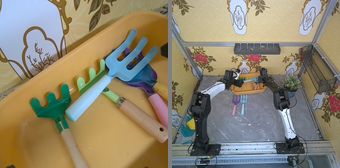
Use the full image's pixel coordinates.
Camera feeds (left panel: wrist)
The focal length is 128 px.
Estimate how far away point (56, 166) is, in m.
0.21
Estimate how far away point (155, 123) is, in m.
0.20
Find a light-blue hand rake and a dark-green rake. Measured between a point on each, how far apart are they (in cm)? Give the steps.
Light-blue hand rake: pixel (121, 70), depth ≈ 25.4 cm
Dark-green rake: pixel (53, 107), depth ≈ 24.0 cm
Gap across the image ≈ 14.9 cm
Depth gap = 25.4 - 24.0 = 1.4 cm
Distance = √(gap across the image² + depth gap²) = √(14.9² + 1.4²) = 15.0 cm
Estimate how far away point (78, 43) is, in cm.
31.2
